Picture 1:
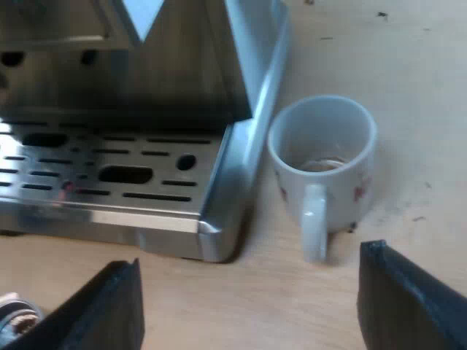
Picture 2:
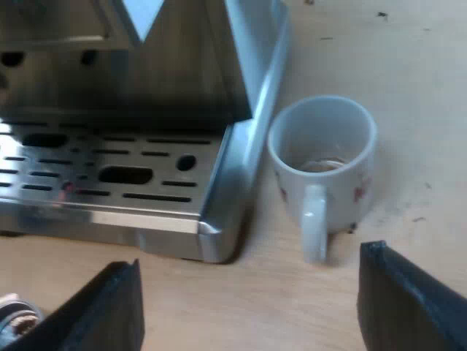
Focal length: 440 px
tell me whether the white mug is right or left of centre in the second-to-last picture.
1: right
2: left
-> 1
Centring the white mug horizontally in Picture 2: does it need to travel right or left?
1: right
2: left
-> 2
